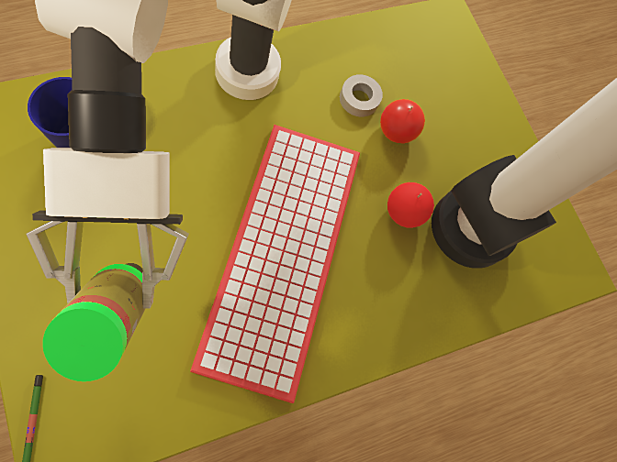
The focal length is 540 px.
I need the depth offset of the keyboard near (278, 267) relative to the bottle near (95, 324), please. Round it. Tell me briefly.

Around 31 centimetres deeper.

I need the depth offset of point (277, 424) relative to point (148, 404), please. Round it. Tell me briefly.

Around 74 centimetres deeper.

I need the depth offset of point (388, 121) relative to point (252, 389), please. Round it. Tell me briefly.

Around 12 centimetres deeper.

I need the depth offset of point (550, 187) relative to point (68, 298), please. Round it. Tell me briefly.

Around 11 centimetres deeper.

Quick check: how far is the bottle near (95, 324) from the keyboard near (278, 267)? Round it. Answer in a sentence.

I'd say 33 centimetres.

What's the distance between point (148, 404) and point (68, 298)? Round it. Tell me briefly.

Approximately 22 centimetres.

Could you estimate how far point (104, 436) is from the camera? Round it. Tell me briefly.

Around 61 centimetres.

